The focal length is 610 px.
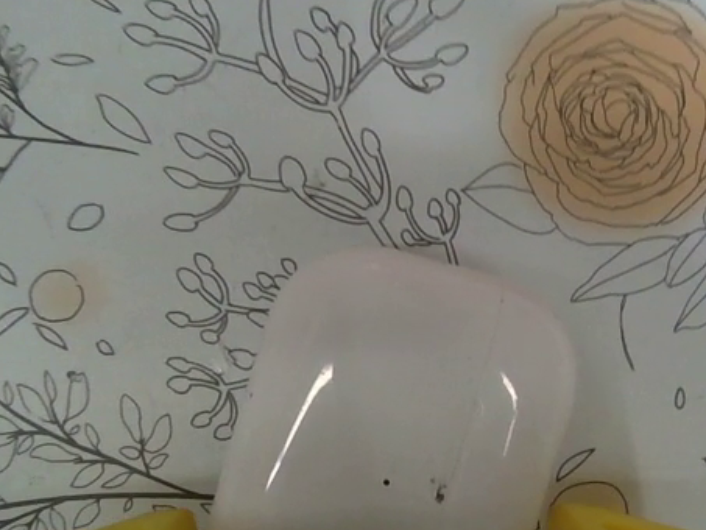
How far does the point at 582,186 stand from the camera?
9.9cm

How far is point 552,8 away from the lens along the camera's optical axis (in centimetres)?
10.2

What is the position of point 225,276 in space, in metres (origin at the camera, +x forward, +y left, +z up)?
(0.100, 0.021, -0.002)

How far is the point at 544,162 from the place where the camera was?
10.0 cm

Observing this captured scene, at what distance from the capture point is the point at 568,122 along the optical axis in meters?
0.100

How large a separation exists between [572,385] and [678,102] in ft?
0.163

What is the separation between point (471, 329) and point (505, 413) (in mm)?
14

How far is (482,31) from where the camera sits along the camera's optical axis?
0.334 feet

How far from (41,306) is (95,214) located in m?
0.018

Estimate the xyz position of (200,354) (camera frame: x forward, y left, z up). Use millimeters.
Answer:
(99, 25, -15)

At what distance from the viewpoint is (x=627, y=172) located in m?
0.099

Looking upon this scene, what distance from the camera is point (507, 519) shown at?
9.0cm

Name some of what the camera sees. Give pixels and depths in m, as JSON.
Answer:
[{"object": "closed white charging case", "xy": [393, 465], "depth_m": 0.090}]

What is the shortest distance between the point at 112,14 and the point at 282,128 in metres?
0.034

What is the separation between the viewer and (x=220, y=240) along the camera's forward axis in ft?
0.330
